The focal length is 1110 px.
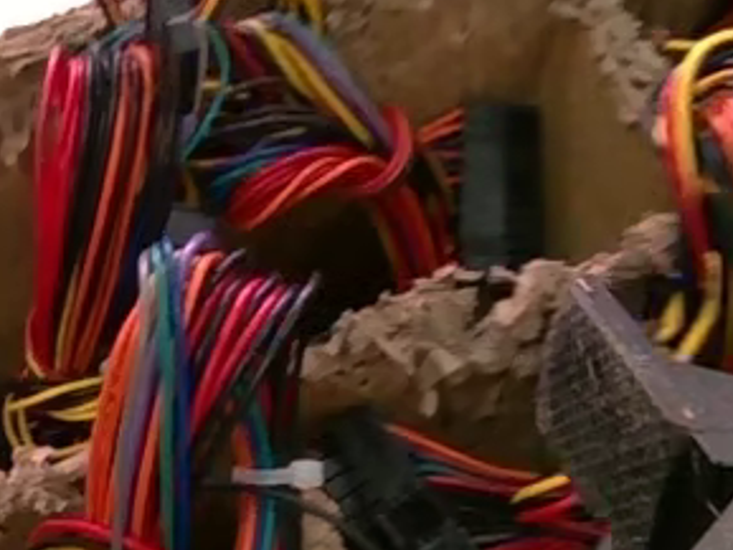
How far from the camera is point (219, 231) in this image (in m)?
0.23

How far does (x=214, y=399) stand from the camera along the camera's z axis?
16.5cm

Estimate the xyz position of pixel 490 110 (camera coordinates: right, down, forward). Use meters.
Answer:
(0.030, -0.043, 0.298)

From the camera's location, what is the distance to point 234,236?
0.23 m

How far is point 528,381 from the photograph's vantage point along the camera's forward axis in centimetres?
23.4

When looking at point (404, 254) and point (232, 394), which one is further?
point (404, 254)

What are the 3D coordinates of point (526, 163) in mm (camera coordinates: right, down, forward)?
(38, -28, 294)

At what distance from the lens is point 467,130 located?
0.30m

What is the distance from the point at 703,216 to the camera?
20.8 centimetres

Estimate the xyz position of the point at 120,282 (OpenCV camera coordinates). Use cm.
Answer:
(-4.9, 0.2, 21.9)

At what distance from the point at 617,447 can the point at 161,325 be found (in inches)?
2.48

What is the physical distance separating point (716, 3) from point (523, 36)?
0.04m

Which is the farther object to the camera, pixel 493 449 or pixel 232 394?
pixel 493 449

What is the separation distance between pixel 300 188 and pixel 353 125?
24mm

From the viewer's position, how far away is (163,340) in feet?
0.52

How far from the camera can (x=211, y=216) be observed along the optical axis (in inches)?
9.07

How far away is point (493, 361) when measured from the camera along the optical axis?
228 mm

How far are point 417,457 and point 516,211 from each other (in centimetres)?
8.2

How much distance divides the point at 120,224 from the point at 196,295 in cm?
5.4

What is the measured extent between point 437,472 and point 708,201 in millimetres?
72

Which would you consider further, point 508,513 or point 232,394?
point 508,513
